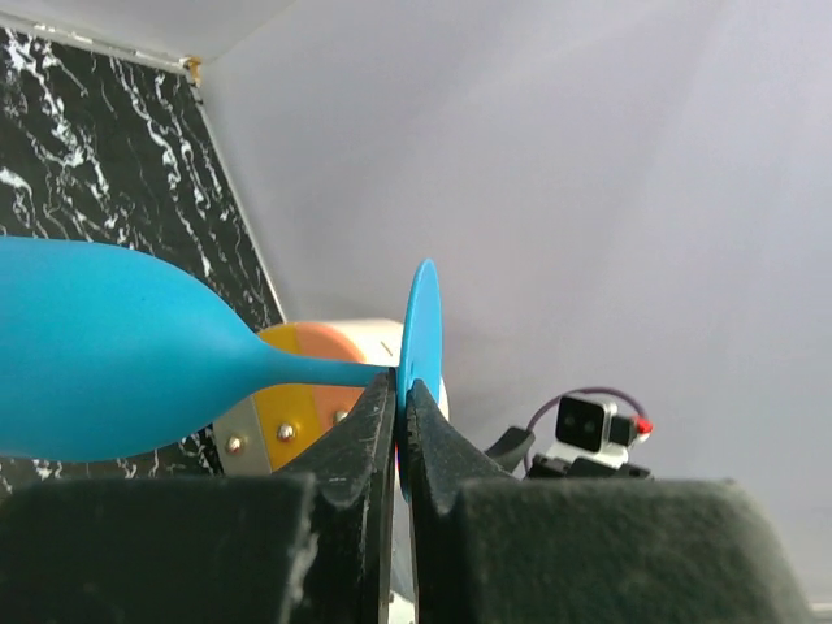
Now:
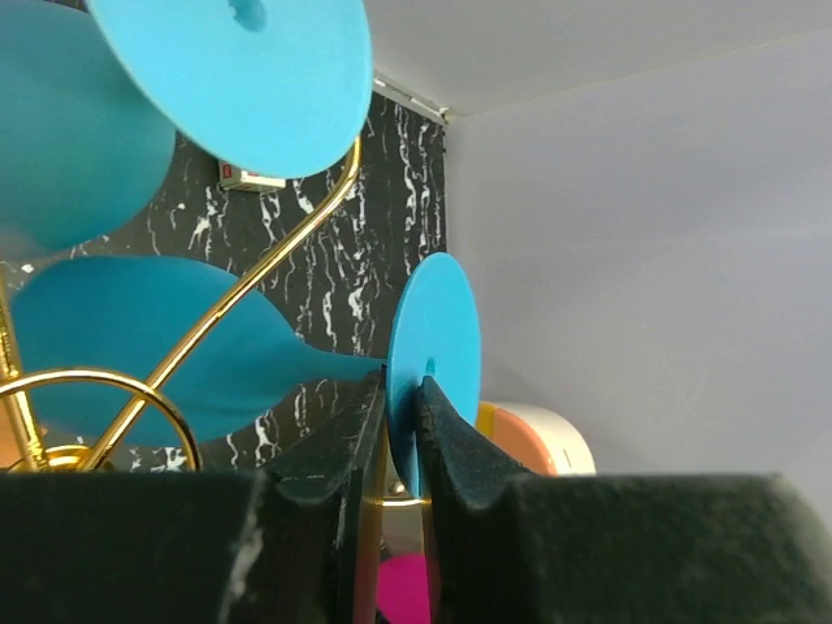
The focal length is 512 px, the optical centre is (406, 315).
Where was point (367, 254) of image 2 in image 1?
[123, 219]
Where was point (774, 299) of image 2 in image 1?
[533, 137]
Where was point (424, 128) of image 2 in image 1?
[159, 79]
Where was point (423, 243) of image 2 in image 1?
[200, 198]
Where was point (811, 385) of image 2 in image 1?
[588, 204]
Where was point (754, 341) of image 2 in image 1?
[531, 182]
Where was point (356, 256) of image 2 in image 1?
[109, 224]
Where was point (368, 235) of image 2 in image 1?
[118, 200]
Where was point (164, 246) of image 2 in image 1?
out of view
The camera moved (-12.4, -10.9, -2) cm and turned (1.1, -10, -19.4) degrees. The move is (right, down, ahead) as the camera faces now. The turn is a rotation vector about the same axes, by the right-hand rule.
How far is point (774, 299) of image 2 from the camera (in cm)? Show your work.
In image 1: (533, 137)
Lens distortion: small
Without the rotation = (533, 137) rotated by (-1.1, 10, 19.4) degrees = (686, 207)
Disparity in y = 207 - 299 = -92 px
Pixels from centre = 207 - 315 = -108 px
Depth = (focal length * move down - pixels from centre * move ahead) / disparity = (512 * (-10.9) - (-108) * (-2)) / (-92) = (-5580.8 - 216) / (-92) = -5796.8 / (-92) = 63.0 cm
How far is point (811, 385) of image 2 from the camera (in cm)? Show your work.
In image 1: (588, 204)
Lens distortion: small
Without the rotation = (588, 204) rotated by (-1.1, 10, 19.4) degrees = (722, 293)
Disparity in y = 293 - 385 = -92 px
Pixels from centre = 293 - 315 = -22 px
Depth = (focal length * move down - pixels from centre * move ahead) / disparity = (512 * (-10.9) - (-22) * (-2)) / (-92) = (-5580.8 - 44) / (-92) = -5624.8 / (-92) = 61.1 cm
